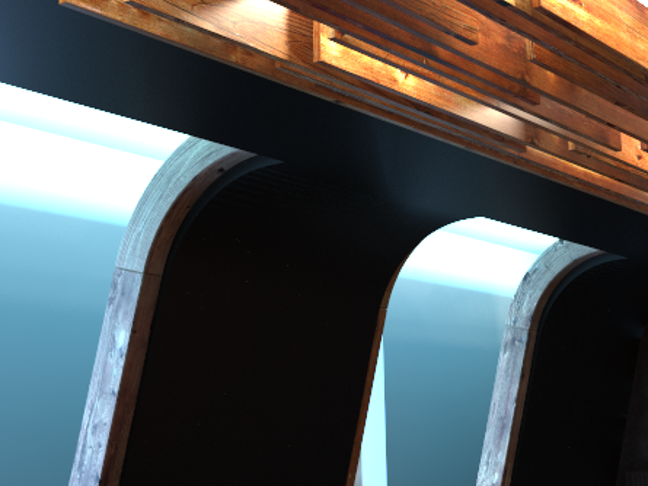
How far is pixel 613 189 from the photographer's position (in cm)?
533

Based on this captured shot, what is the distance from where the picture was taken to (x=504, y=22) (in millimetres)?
3276

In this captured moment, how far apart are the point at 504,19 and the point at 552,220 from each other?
3.37 metres

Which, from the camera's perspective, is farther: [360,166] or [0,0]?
[360,166]

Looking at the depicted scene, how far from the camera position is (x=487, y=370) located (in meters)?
9.85

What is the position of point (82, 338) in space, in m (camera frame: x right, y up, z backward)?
(-1.21, -0.48, -6.72)

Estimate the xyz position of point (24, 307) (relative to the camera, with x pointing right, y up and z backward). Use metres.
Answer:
(-1.44, -0.31, -6.45)

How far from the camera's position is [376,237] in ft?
20.8

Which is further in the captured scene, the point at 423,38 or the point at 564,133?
the point at 564,133

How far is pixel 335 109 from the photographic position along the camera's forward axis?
446cm

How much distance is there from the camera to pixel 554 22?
3313 mm

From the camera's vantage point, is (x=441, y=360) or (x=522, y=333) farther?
(x=441, y=360)

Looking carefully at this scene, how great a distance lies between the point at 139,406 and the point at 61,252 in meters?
1.44

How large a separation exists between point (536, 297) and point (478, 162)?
115 inches

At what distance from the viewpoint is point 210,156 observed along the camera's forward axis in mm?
5300

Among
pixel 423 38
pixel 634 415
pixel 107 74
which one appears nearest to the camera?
pixel 423 38

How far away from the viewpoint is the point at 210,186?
543 centimetres

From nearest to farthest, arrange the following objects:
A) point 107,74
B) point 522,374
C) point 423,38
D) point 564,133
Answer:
point 423,38 → point 107,74 → point 564,133 → point 522,374

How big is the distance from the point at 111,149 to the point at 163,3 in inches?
155

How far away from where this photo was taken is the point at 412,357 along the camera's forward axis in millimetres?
9060

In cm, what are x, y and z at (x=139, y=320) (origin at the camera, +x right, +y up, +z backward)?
(-76, -32, -547)

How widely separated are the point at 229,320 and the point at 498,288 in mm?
4667

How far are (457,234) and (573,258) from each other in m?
1.96
